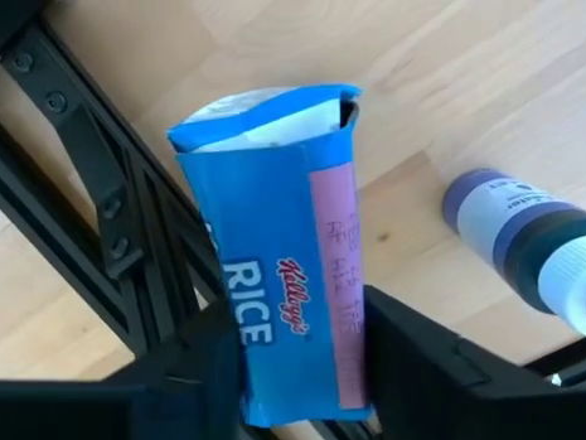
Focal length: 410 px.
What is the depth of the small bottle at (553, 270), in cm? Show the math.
Real size ≈ 3.4 cm
Edges: (534, 306), (585, 212)
Apparent size = √((585 - 534)² + (306 - 212)²) = 107 px
Distance from the camera = focal length × real size / apparent size = 410 × 3.4 / 107 = 13.0 cm
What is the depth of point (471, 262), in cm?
21.2
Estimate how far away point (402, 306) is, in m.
0.089
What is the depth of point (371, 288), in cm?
10.2
